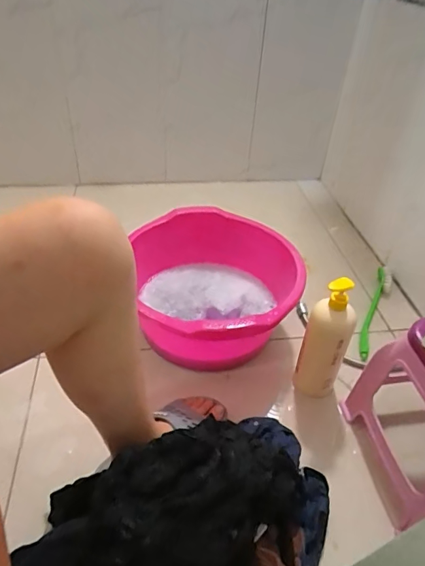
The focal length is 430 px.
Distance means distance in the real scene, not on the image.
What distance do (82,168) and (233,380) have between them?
1.222 m

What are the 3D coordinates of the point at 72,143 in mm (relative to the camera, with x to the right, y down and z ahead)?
(-536, -533, 1625)

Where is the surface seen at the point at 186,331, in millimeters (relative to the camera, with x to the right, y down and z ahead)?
(-44, 84, 731)

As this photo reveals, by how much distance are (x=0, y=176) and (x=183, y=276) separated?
86.2 centimetres

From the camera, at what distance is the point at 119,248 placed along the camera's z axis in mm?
437

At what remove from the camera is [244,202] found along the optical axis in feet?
5.000

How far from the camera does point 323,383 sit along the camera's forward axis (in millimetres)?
834

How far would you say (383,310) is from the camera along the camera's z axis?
1.077 m

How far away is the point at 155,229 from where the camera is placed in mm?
1108

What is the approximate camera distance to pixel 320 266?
1.288m

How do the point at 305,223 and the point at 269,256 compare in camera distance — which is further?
the point at 305,223

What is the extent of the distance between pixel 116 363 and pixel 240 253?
0.579 m

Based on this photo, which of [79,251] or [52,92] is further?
[52,92]

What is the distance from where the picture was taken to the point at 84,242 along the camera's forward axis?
0.410m

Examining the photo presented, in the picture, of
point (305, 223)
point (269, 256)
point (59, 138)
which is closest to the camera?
point (269, 256)

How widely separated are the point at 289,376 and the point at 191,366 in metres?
0.208

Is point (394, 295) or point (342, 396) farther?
point (394, 295)

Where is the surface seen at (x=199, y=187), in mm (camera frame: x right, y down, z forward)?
(-49, -351, 1559)

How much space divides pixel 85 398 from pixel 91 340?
0.288 feet

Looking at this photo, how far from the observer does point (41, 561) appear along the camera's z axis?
23.00 inches

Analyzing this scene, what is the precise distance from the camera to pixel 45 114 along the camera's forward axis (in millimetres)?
1586

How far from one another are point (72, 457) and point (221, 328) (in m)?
0.348

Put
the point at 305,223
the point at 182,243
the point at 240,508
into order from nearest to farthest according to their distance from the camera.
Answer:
1. the point at 240,508
2. the point at 182,243
3. the point at 305,223
